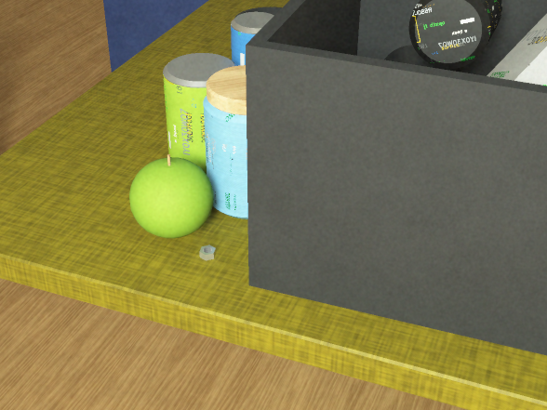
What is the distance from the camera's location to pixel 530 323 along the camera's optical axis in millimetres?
622

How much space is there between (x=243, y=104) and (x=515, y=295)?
0.28 meters

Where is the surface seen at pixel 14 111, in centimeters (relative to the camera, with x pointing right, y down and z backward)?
(-83.0, -30.2, -267.5)

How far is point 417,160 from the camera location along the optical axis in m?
0.58

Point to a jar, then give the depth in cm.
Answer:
(456,19), 64.2 cm

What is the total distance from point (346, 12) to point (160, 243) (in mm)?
283

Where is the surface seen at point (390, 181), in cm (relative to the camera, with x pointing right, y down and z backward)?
(8.6, -1.7, -59.8)

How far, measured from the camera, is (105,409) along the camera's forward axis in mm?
1644

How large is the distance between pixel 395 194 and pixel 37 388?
50.60 inches

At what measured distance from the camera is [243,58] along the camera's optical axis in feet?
2.77

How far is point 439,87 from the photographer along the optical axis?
0.55 m

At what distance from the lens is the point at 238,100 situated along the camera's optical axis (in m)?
0.71

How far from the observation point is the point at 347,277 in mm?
661

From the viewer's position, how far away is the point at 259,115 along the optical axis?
1.992 ft
